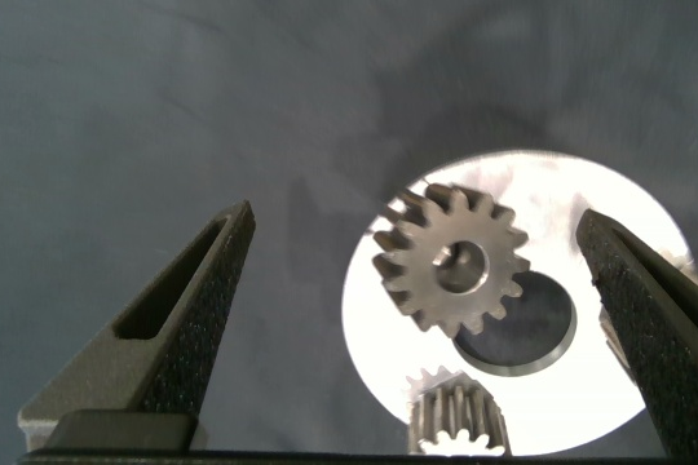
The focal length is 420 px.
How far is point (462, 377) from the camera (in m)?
0.176
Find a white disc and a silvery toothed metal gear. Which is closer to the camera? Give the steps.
White disc: pixel (569, 402), depth ≈ 17.4 cm
Silvery toothed metal gear: pixel (449, 264), depth ≈ 12.7 cm
Comparison: 12.7 < 17.4
Closer to the camera: silvery toothed metal gear
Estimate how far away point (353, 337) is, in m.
0.176
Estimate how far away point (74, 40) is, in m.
0.158
